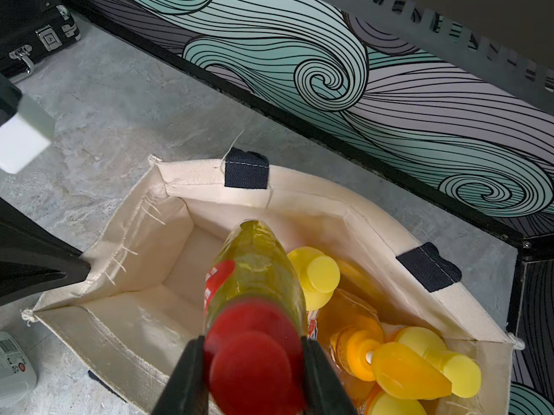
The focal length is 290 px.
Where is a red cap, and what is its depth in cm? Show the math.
Pixel: (253, 350)
Edge pixels: (207, 368), (302, 364)
Apparent size = √((302 - 207)² + (368 - 364)²) = 95 px
Real size ≈ 2.7 cm
Distance = focal length · real size / apparent size = 290 · 2.7 / 95 = 8.2 cm
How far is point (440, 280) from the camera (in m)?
0.237
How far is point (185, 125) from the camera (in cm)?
52.1
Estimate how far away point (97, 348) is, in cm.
21.0
